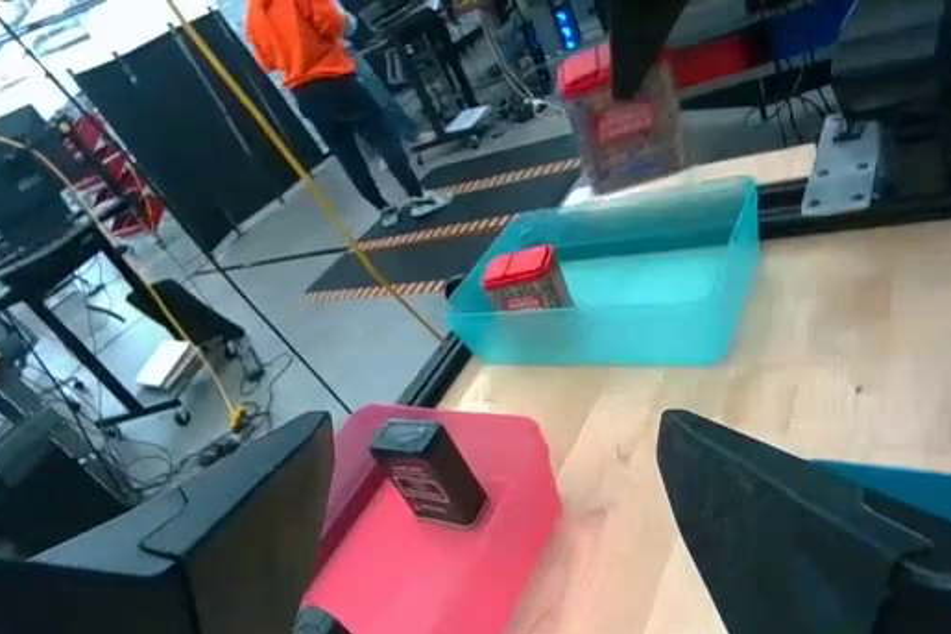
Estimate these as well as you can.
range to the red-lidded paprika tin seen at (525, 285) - 54.1 centimeters
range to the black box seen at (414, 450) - 40.5 centimeters
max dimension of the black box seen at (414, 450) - 9.5 centimeters
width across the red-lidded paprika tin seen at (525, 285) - 7.1 centimeters
